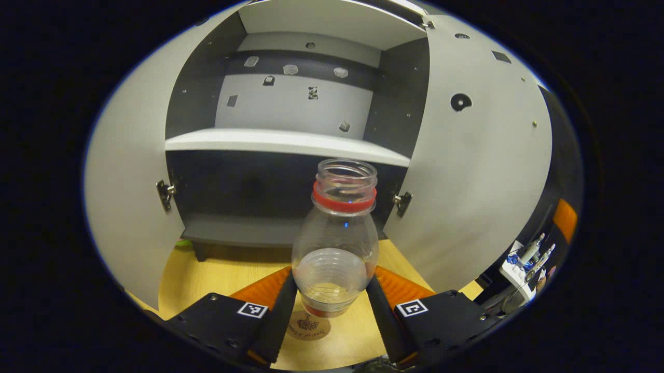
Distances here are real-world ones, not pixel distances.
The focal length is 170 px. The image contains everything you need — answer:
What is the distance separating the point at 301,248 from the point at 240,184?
17.21 inches

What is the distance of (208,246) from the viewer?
0.345 m

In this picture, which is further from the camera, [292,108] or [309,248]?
[292,108]

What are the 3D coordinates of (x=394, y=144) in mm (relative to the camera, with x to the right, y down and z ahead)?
(160, -126, 390)

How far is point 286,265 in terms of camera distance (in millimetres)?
373

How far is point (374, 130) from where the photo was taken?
1.595 feet

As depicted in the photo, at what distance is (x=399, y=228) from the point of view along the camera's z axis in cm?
32.6

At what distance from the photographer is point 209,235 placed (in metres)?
0.253

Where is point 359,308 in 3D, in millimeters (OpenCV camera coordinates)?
(63, 309, 278)

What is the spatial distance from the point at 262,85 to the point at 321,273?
0.558 meters

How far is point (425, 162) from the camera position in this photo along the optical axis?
10.83 inches

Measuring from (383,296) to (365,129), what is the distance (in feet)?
1.835

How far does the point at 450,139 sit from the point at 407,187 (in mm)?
142

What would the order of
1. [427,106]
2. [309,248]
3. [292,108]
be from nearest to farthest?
[309,248], [427,106], [292,108]

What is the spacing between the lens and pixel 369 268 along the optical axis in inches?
3.89

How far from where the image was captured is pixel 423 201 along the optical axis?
27.5 centimetres

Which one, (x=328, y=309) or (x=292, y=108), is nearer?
(x=328, y=309)

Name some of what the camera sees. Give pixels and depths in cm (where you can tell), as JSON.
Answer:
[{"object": "white shelf", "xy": [280, 142], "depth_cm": 25.0}, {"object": "clear plastic bottle", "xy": [334, 243]}]
